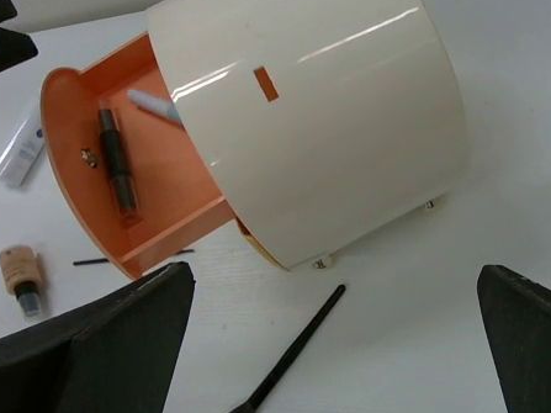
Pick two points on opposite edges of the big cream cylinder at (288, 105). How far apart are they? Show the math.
True span ≈ 16.0 cm
Edge pixels: (199, 152), (434, 30)
Apparent span = √((434 - 199)² + (152 - 30)²) = 265 px
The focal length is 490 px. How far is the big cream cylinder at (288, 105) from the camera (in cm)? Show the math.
Distance from the camera = focal length · true span / apparent span = 490 · 16.0 / 265 = 29.6 cm
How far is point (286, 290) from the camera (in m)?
0.494
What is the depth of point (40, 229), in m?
0.620
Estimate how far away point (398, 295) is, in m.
0.462
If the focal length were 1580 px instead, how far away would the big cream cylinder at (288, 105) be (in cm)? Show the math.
Distance from the camera = focal length · true span / apparent span = 1580 · 16.0 / 265 = 95.4 cm
